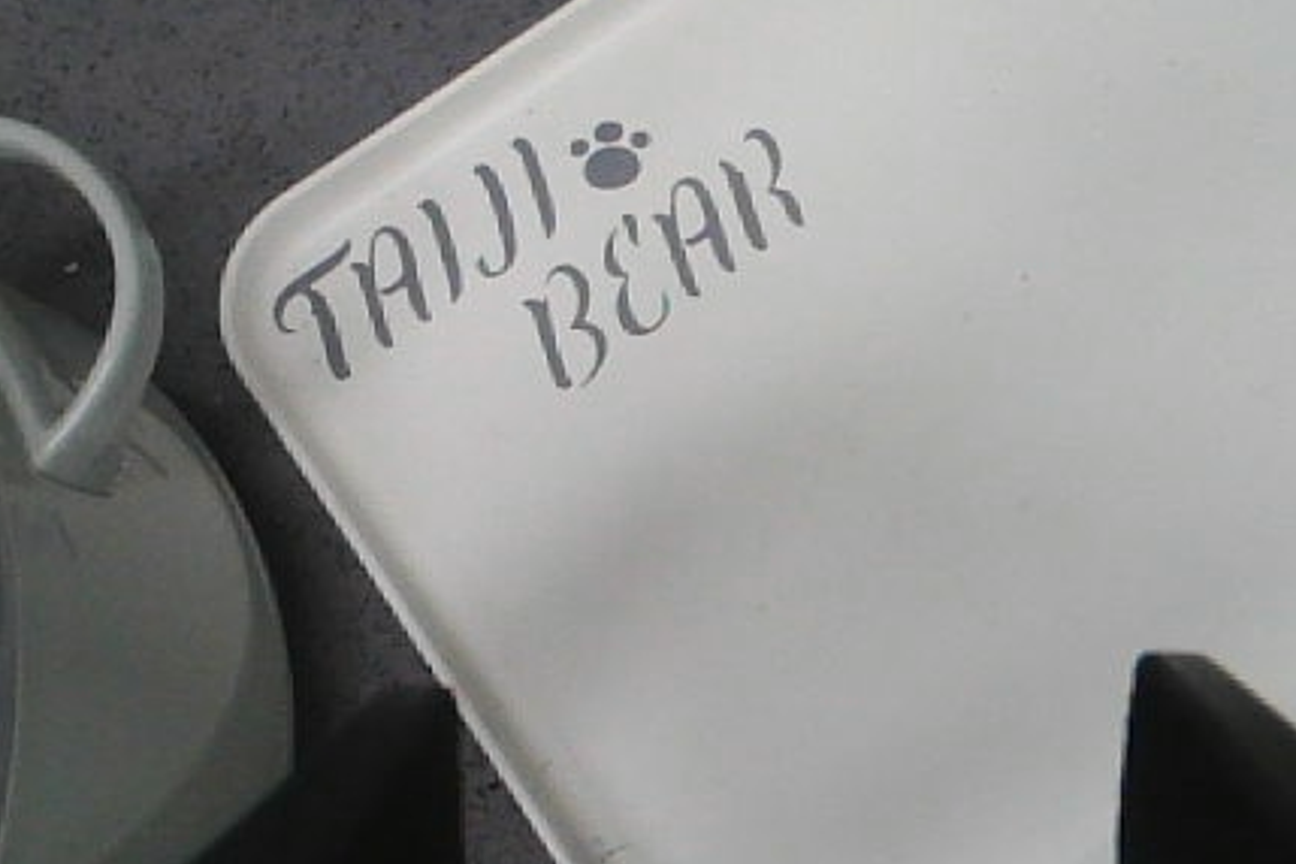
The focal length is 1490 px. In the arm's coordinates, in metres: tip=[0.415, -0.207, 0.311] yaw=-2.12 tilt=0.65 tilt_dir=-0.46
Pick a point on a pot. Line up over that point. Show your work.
Pot: at (70, 669)
Where the gripper would land: (830, 791)
Error right in the picture ≈ -0.124 m
Error up in the picture ≈ 0.018 m
Picture right, in the arm's axes = (cos(yaw), sin(yaw)) = (cos(-2.12), sin(-2.12)) = (-0.522, -0.853)
Picture up, in the arm's axes = (-sin(yaw), cos(yaw)) = (0.853, -0.522)
Move = error right × picture right + error up × picture up = -0.124 × (-0.522, -0.853) + 0.018 × (0.853, -0.522) = (0.080, 0.096) m
Target = tip + move = (0.415, -0.207) + (0.080, 0.096) = (0.495, -0.111) m
Distance to move = √(0.080² + 0.096²) = 0.125 m
Lined up before the move (within 0.02 m)? 0.125 ≥ 0.02, so no
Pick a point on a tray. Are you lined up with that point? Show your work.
Tray: at (1170, 197)
Where the gripper would land: (830, 791)
Error right in the picture ≈ 0.086 m
Error up in the picture ≈ 0.147 m
Picture right, in the arm's axes = (cos(yaw), sin(yaw)) = (cos(-2.12), sin(-2.12)) = (-0.522, -0.853)
Picture up, in the arm's axes = (-sin(yaw), cos(yaw)) = (0.853, -0.522)
Move = error right × picture right + error up × picture up = 0.086 × (-0.522, -0.853) + 0.147 × (0.853, -0.522) = (0.080, -0.150) m
Target = tip + move = (0.415, -0.207) + (0.080, -0.150) = (0.495, -0.357) m
Distance to move = √(0.080² + (-0.150)²) = 0.170 m
Lined up (within 0.02 m)? 0.170 ≥ 0.02, so no
